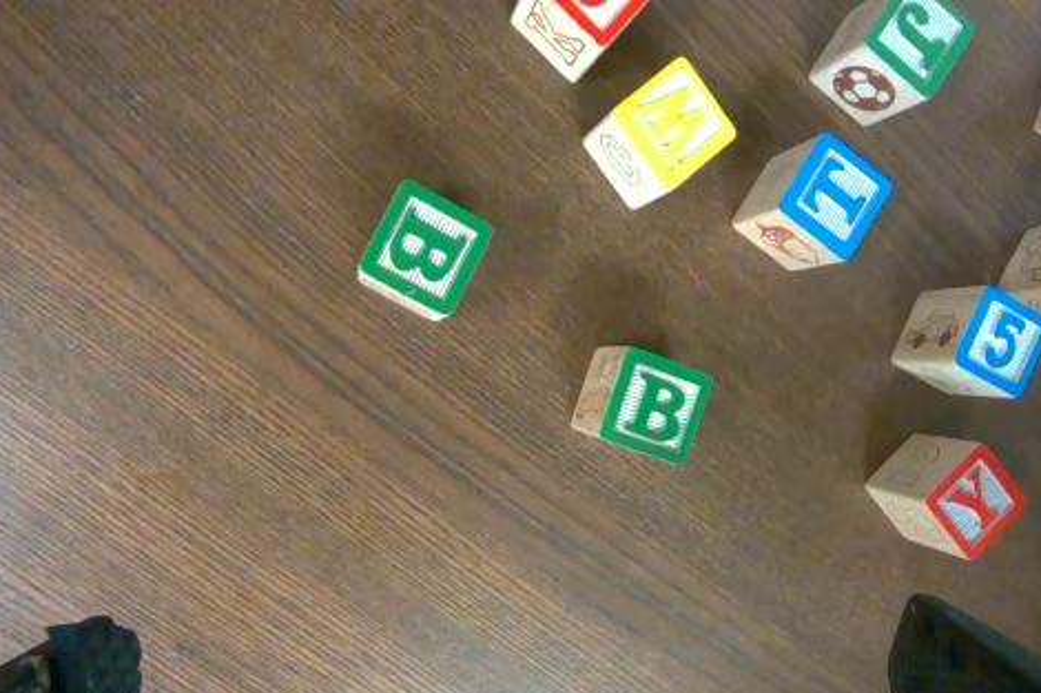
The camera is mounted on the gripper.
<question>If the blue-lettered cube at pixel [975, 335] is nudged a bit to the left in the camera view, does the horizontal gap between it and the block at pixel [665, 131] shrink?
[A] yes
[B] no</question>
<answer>A</answer>
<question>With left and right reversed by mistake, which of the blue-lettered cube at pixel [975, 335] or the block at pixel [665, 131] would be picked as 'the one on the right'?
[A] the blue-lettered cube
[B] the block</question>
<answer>B</answer>
